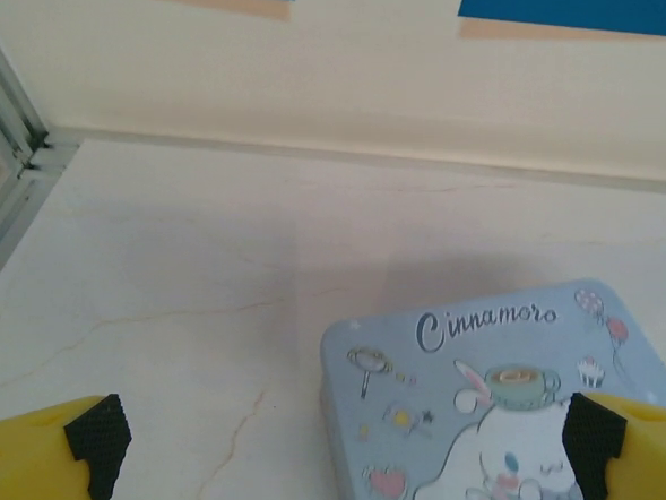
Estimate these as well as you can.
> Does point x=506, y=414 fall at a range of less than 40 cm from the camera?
yes
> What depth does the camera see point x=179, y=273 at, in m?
0.331
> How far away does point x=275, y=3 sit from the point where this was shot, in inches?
13.2
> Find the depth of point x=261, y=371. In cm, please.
29.0
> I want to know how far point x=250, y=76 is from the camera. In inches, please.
15.1
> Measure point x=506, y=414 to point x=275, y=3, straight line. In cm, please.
31.8
